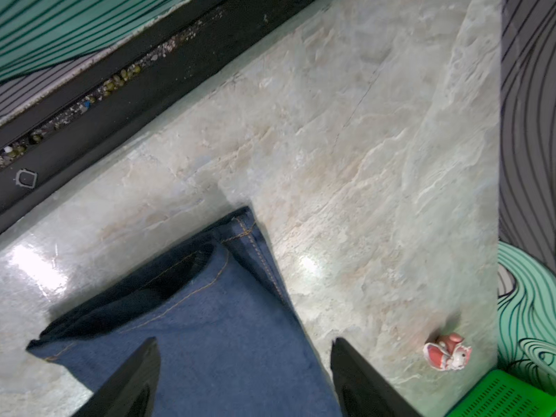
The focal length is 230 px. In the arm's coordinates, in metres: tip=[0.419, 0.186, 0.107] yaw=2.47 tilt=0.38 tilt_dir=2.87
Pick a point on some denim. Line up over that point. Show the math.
Denim: at (207, 299)
Where the gripper would land: (202, 254)
Offset right in the image ≈ 0.001 m
Offset up in the image ≈ -0.031 m
Image right, in the arm's axes = (cos(yaw), sin(yaw)) = (cos(2.47), sin(2.47)) = (-0.783, 0.622)
Image up, in the arm's axes = (-sin(yaw), cos(yaw)) = (-0.622, -0.783)
Move = offset right · image right + offset up · image up = 0.001 · (-0.783, 0.622) + (-0.031) · (-0.622, -0.783) = (0.018, 0.025) m
New position = tip + move = (0.419, 0.186) + (0.018, 0.025) = (0.437, 0.211) m
Length of the move = √(0.018² + 0.025²) = 0.031 m
Lined up to begin with (within 0.02 m)? 0.031 ≥ 0.02, so no
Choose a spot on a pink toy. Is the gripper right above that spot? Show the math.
Pink toy: at (446, 353)
Where the gripper would land: (202, 254)
Offset right in the image ≈ 0.355 m
Offset up in the image ≈ -0.216 m
Image right, in the arm's axes = (cos(yaw), sin(yaw)) = (cos(2.47), sin(2.47)) = (-0.783, 0.622)
Image up, in the arm's axes = (-sin(yaw), cos(yaw)) = (-0.622, -0.783)
Move = offset right · image right + offset up · image up = 0.355 · (-0.783, 0.622) + (-0.216) · (-0.622, -0.783) = (-0.144, 0.390) m
New position = tip + move = (0.419, 0.186) + (-0.144, 0.390) = (0.275, 0.576) m
Length of the move = √((-0.144)² + 0.390²) = 0.416 m
Lined up (within 0.02 m)? 0.416 ≥ 0.02, so no
